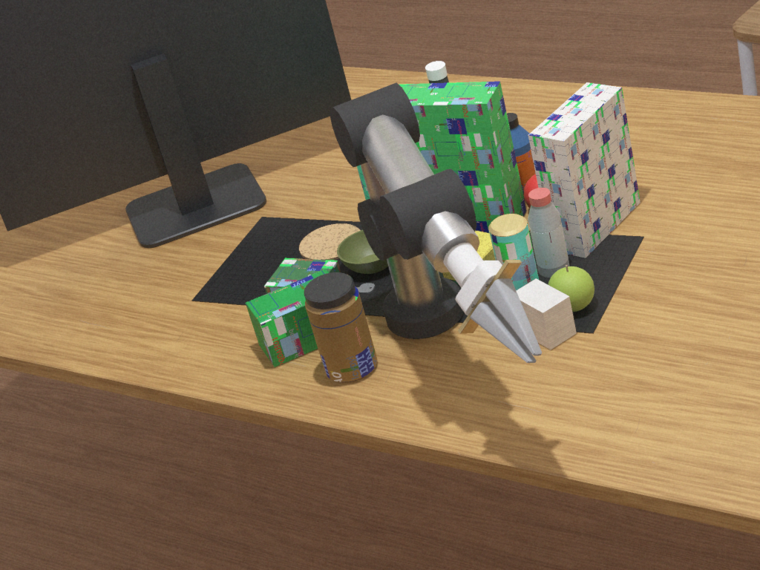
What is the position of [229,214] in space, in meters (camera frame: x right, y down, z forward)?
(-0.245, -0.114, 2.665)

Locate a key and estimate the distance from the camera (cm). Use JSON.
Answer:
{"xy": [366, 288], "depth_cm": 240.2}

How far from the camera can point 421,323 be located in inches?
88.59

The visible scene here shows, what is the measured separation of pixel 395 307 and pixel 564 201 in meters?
0.282

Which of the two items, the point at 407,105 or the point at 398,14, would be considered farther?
the point at 398,14

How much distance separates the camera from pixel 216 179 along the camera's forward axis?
277.7 cm

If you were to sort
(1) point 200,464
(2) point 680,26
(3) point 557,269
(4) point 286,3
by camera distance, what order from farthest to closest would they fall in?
(2) point 680,26, (1) point 200,464, (4) point 286,3, (3) point 557,269

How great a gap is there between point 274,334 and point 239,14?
1.967 feet

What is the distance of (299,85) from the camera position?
8.804ft

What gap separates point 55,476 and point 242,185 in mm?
887

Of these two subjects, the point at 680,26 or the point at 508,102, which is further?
the point at 680,26

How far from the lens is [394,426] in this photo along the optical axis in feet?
6.967

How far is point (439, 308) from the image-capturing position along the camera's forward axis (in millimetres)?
2259

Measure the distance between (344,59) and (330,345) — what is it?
253.2cm

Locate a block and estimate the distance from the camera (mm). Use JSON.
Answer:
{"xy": [548, 313], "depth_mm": 2156}

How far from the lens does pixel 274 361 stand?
2286mm

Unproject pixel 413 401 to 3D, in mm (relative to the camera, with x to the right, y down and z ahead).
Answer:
(45, 153, 2159)

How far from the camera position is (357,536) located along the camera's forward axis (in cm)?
294.1

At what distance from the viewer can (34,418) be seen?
3.479 meters
